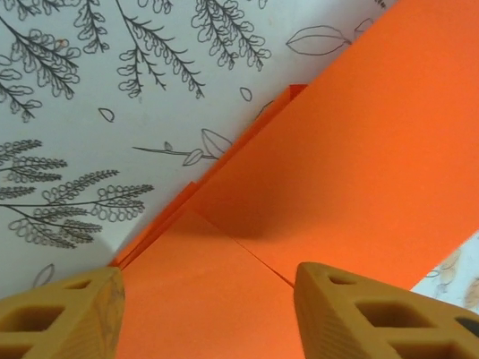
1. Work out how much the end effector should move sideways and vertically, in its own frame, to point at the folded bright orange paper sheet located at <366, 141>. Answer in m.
It's 0.047 metres right and 0.029 metres up.
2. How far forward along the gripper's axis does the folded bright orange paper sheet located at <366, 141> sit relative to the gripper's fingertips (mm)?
About 27 millimetres.
